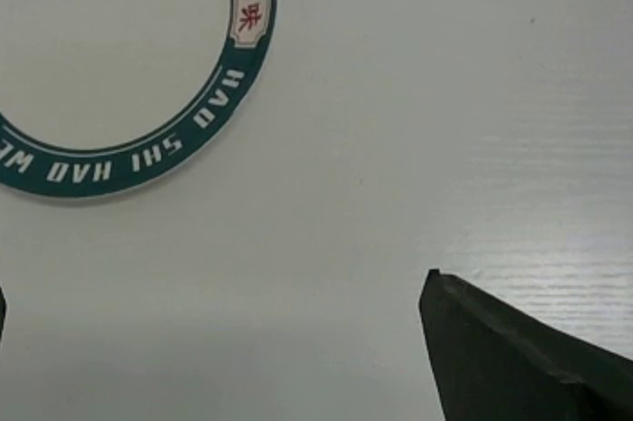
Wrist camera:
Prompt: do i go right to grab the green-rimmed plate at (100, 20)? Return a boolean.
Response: false

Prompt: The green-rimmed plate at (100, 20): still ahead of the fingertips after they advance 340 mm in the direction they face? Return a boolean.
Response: false

